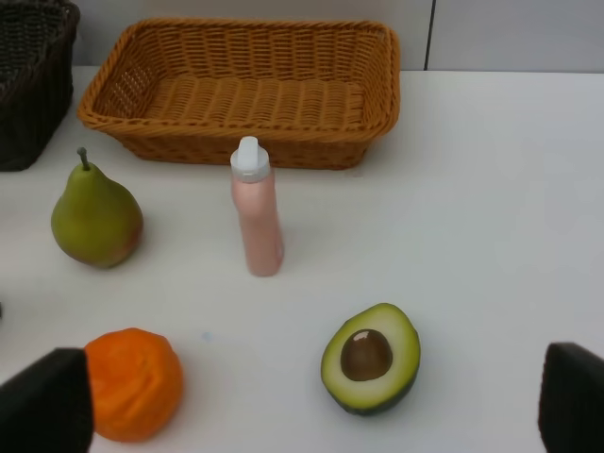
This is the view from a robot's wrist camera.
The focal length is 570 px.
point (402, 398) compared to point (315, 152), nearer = point (402, 398)
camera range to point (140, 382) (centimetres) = 36.3
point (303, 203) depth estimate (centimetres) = 53.2
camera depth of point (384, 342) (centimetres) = 38.3
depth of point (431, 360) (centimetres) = 42.0
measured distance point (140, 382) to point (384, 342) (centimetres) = 15.9
